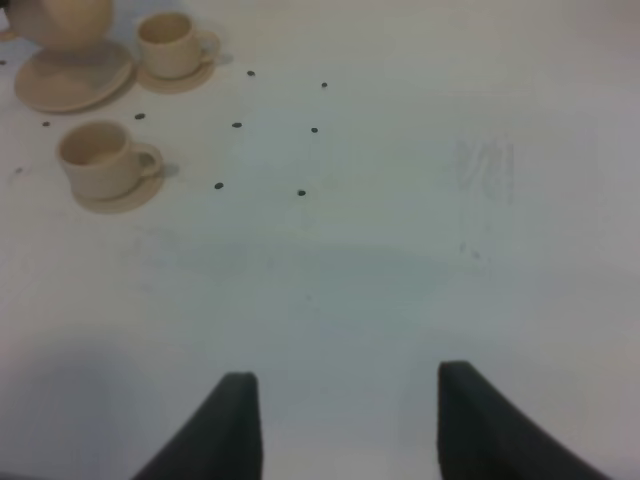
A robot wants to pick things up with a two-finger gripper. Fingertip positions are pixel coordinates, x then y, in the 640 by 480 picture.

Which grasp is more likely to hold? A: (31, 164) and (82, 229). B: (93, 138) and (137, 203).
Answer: B

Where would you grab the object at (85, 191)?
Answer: [[69, 208], [161, 142]]

